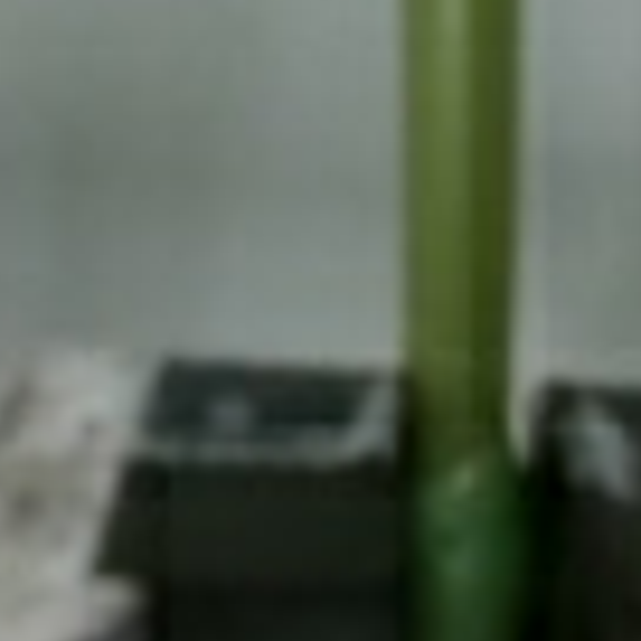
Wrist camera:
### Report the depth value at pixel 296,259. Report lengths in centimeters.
14.4 cm, roughly.

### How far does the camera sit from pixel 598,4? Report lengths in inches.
The depth is 5.1 in.

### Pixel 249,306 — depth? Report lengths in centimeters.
About 14.7 cm from the camera.

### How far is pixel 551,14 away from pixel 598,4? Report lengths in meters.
Around 0.004 m, point to point.

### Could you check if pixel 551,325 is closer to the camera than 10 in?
yes

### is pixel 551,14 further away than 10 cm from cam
yes

